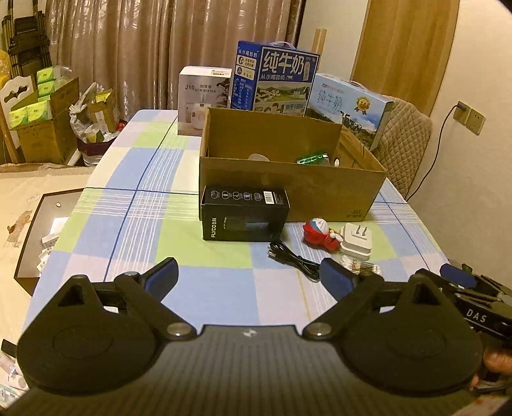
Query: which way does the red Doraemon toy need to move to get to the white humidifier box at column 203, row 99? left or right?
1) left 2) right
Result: 1) left
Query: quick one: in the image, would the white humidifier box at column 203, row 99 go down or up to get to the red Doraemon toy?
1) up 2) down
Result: 2) down
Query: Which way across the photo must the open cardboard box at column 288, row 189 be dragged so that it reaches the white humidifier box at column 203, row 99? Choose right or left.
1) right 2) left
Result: 2) left
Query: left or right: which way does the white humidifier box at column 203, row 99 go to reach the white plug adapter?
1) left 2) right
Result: 2) right
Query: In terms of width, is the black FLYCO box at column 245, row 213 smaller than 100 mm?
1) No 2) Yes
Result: 2) Yes
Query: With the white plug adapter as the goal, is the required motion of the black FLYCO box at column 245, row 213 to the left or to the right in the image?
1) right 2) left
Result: 1) right
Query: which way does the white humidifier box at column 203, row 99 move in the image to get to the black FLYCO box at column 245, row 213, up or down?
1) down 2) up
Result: 1) down
